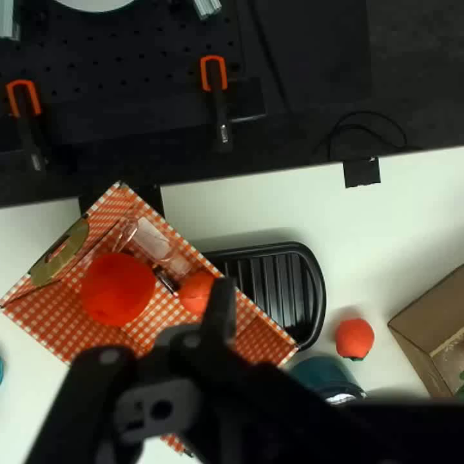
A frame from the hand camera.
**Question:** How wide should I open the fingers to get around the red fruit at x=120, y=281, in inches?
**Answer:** 2.9 in

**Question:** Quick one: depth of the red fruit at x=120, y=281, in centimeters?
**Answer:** 50.4 cm

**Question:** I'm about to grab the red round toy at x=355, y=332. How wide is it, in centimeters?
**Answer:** 5.1 cm

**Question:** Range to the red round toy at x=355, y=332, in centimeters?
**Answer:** 63.4 cm

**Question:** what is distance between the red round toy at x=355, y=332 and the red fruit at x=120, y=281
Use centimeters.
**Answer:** 31.4 cm

